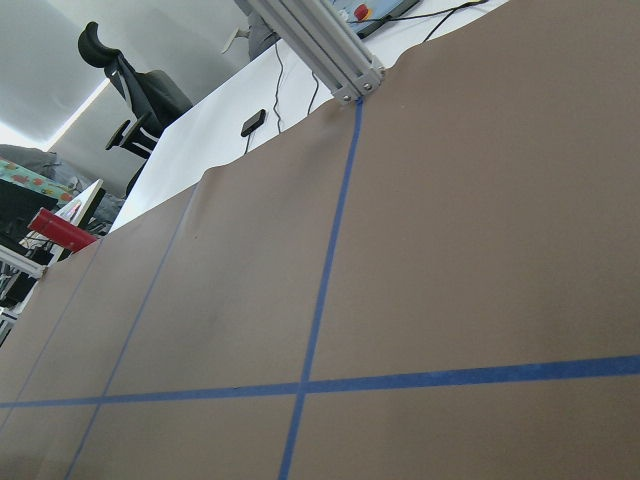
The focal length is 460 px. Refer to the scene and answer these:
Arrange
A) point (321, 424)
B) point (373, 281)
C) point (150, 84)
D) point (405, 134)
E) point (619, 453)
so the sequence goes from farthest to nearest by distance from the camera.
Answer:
point (150, 84)
point (405, 134)
point (373, 281)
point (321, 424)
point (619, 453)

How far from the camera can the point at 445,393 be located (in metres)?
0.303

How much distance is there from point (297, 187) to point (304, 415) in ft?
0.970

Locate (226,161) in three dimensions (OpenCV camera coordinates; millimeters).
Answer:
(-230, -188, 1129)

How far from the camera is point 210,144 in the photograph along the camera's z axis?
4.213 ft

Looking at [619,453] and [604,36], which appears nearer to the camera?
[619,453]

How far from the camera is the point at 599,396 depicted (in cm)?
24.3

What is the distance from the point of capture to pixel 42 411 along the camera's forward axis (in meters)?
0.781

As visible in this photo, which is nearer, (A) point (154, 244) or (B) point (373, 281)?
(B) point (373, 281)

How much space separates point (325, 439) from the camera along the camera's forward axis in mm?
349

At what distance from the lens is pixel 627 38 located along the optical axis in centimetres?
35.4

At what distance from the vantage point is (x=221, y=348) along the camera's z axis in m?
0.511

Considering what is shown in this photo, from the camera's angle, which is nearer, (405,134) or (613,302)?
(613,302)

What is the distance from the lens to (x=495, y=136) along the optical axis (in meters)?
0.395

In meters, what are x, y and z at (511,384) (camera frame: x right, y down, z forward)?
(0.115, 0.088, 0.277)

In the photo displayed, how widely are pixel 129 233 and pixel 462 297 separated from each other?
82.6 cm

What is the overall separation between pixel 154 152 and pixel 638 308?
1.677 meters

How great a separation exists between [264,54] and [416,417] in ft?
4.246

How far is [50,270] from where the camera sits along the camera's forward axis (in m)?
1.309

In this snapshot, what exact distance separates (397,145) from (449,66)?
0.106 m

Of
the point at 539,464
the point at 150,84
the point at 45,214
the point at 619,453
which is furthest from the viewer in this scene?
the point at 150,84

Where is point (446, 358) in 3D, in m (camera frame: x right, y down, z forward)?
(0.086, 0.082, 0.316)

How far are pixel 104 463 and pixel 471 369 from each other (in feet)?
1.557
